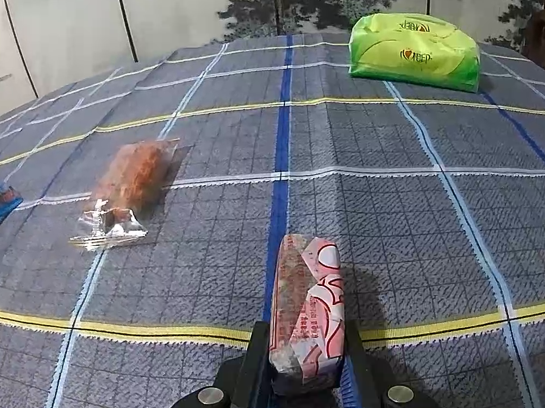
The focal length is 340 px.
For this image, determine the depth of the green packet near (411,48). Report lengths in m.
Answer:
roughly 0.276 meters
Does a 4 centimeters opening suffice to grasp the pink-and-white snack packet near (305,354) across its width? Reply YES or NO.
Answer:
YES
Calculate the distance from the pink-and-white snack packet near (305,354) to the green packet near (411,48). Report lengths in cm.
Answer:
roughly 30.9 centimeters
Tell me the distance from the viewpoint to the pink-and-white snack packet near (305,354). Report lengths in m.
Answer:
roughly 0.095 meters
